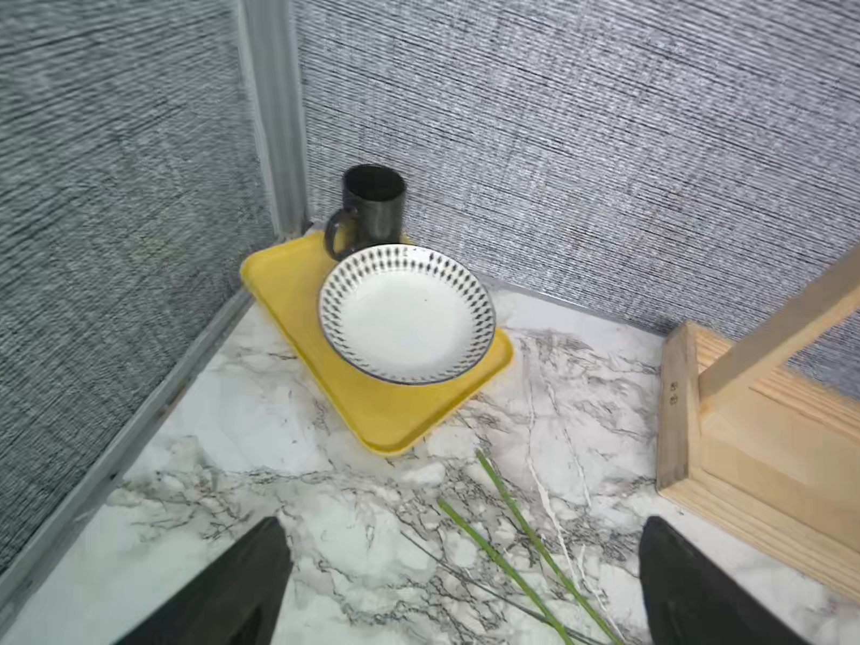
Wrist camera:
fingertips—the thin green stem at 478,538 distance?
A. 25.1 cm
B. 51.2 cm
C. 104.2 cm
A

